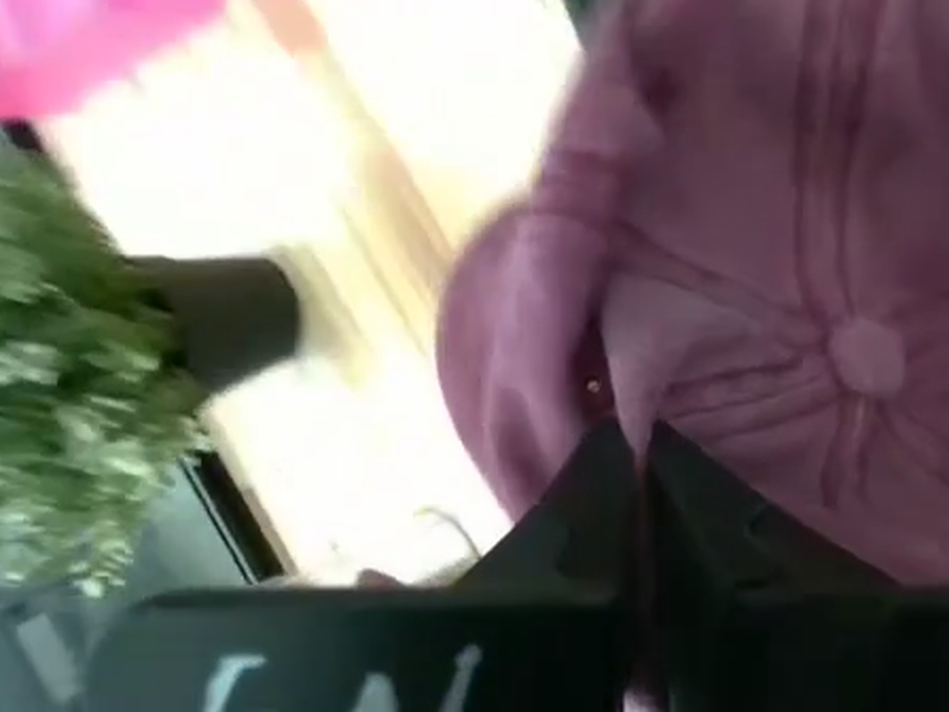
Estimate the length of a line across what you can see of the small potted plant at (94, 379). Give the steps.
Physical size ~ 16.3 cm
Edges: (94, 221), (94, 592)
Size in the image = 592 - 221 = 371 px
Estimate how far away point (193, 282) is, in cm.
33.8
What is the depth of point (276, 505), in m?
0.45
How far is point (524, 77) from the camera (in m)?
0.28
